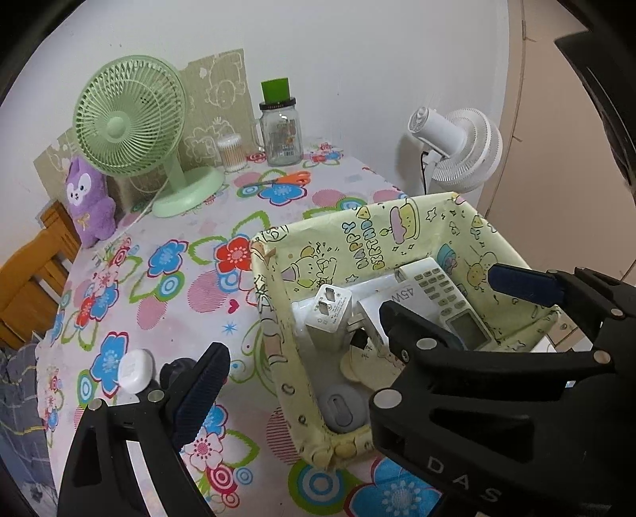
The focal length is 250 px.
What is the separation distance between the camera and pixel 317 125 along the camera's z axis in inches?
21.80

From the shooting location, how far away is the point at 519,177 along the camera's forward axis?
2.455 feet

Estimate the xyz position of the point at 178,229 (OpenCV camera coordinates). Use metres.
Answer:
(-0.244, -0.084, 0.364)

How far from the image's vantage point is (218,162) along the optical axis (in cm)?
51.6

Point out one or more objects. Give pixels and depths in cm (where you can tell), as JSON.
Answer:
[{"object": "wooden chair", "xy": [31, 278]}, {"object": "swab tub", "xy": [230, 146], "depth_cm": 43.6}, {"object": "green-lidded glass jar", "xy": [282, 135]}, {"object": "green desk fan", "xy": [127, 119]}, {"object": "purple plush", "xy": [89, 199]}, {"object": "yellow cartoon-print basket", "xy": [358, 238], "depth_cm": 20.0}]

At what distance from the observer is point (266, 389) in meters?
0.197

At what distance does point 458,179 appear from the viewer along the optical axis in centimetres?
55.6

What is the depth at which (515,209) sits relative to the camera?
848 millimetres

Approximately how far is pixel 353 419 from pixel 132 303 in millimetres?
317

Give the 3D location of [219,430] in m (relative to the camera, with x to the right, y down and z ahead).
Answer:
(-0.089, 0.134, 0.172)

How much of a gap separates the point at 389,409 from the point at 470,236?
0.194 meters

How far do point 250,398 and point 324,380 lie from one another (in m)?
0.069

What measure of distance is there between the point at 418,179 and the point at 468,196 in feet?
1.339

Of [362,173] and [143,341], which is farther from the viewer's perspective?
[362,173]

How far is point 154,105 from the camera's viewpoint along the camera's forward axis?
217 millimetres

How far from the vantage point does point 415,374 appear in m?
0.066

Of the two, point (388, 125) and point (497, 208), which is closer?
point (388, 125)

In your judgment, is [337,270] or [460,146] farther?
[460,146]
